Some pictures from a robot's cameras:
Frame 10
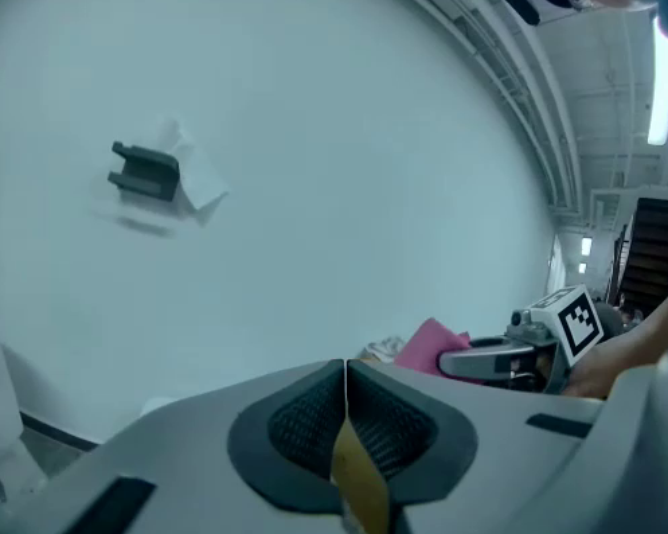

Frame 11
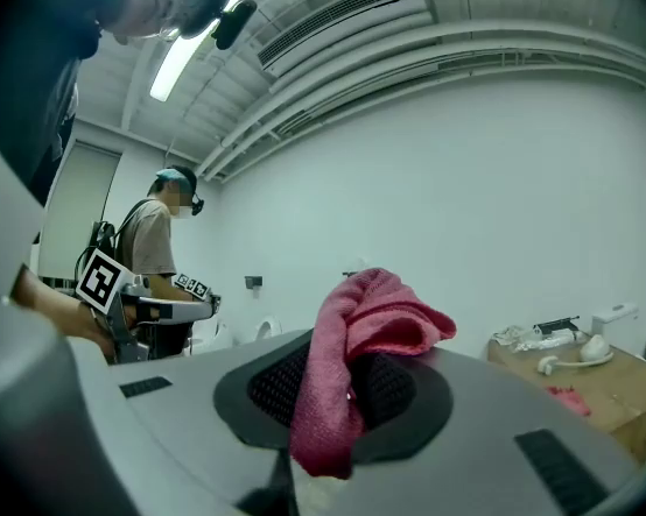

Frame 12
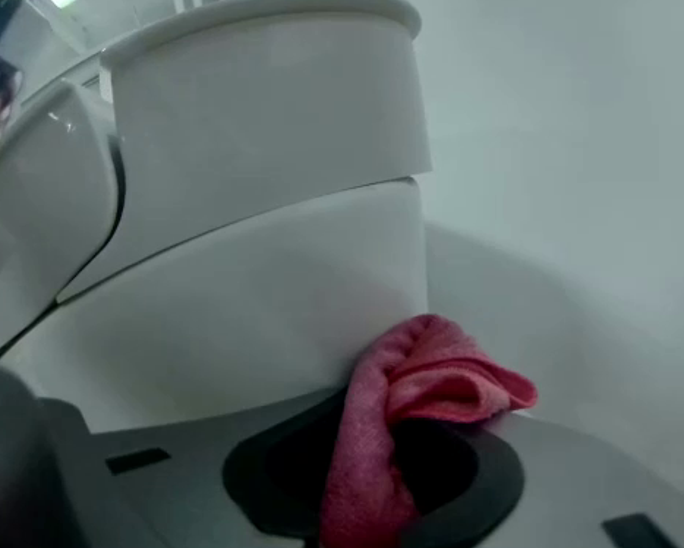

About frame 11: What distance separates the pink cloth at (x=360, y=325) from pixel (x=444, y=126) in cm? Around 145.5 centimeters
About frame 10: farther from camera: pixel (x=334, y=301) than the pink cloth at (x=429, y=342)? Yes
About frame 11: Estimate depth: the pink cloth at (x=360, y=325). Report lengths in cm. Around 9.0 centimeters
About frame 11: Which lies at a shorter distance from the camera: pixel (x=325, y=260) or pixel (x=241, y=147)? Pixel (x=325, y=260)
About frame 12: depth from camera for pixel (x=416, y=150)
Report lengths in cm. Around 7.8 centimeters
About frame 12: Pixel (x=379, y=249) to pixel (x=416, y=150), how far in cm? Around 4.3 centimeters
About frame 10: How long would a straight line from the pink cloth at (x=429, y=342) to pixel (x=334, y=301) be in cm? Around 48.3 centimeters
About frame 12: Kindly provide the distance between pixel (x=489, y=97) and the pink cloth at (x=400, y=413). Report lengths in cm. Around 25.4 centimeters
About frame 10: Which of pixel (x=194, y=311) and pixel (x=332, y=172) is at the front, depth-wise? Pixel (x=194, y=311)
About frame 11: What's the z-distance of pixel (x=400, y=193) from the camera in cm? Around 104.1 centimeters
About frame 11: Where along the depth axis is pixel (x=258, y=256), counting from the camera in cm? Around 179.6 centimeters
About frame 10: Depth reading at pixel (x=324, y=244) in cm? Around 62.7 centimeters
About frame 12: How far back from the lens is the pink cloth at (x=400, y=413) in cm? Around 7.7 centimeters
